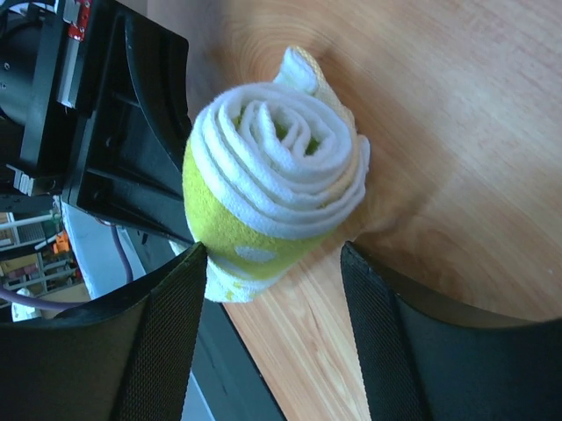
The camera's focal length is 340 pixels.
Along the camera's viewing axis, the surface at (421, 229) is 121 millimeters out.
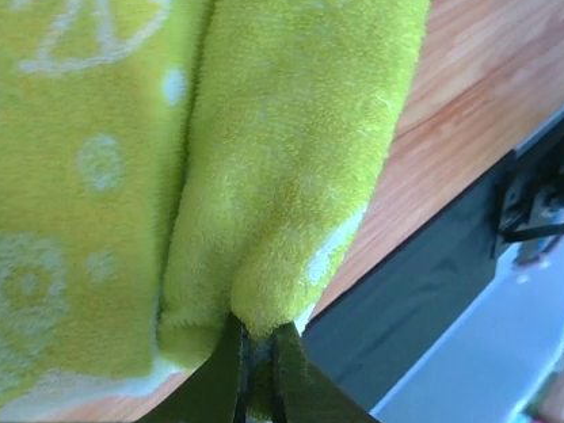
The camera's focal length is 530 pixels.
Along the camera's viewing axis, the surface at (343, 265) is 255 millimeters out.
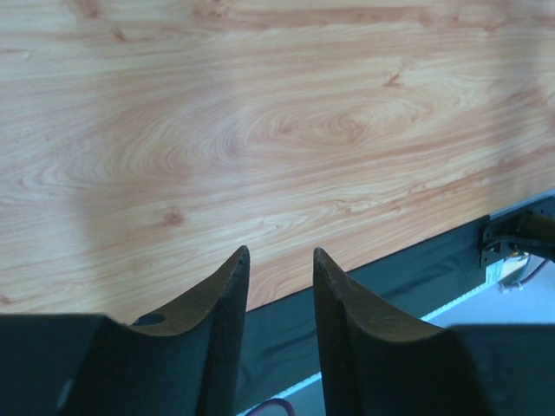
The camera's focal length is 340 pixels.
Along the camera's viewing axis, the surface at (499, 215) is 512 millimeters out.
